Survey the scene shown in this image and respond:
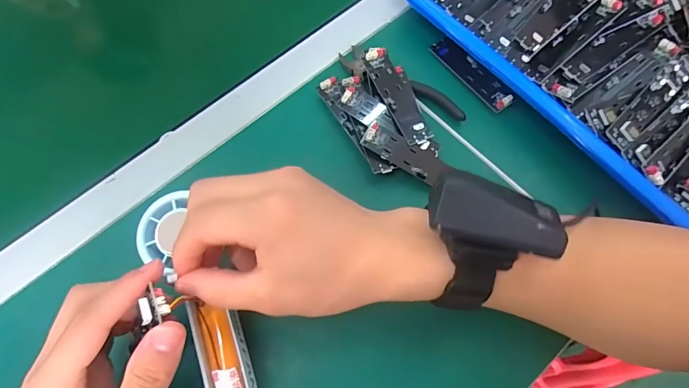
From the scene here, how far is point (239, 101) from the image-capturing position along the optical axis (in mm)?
371

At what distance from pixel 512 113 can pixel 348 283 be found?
22.6 centimetres

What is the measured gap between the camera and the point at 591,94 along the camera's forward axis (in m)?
0.315

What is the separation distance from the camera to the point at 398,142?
1.061 feet

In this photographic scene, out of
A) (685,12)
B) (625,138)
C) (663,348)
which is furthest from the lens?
(685,12)

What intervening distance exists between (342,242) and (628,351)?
18.0cm

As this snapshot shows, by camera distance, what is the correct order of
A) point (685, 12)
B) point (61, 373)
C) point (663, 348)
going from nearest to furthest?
point (61, 373) → point (663, 348) → point (685, 12)

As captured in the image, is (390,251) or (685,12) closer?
(390,251)

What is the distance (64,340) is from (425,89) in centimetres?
30.6

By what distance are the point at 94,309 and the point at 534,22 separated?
1.242 feet

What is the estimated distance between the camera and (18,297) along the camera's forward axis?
314 mm

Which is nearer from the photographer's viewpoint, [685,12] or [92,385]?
[92,385]

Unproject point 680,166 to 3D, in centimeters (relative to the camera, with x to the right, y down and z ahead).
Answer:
(24.3, -2.0, 29.2)

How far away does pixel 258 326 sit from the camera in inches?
11.45

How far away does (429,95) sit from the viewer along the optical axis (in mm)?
350

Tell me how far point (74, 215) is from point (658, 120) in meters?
0.470

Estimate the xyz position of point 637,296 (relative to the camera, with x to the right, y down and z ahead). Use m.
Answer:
(0.164, 0.057, 0.227)

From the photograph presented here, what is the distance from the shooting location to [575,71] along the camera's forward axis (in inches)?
12.56

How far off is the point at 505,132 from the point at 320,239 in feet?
0.723

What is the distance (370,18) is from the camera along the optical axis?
1.338ft

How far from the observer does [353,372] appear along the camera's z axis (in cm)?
29.5

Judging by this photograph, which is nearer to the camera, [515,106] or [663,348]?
[663,348]

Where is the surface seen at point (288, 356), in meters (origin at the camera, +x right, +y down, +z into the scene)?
(-0.040, 0.116, 0.293)
